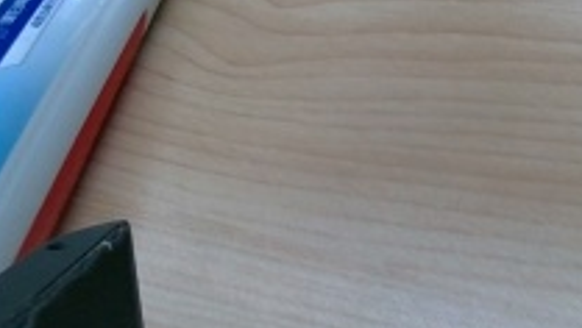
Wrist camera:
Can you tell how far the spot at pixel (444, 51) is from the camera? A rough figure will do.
Maybe 16 cm.
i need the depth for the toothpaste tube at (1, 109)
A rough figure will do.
Looks like 14 cm.
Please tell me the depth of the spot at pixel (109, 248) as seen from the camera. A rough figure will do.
Somewhere near 8 cm.
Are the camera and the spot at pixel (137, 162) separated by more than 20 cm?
no
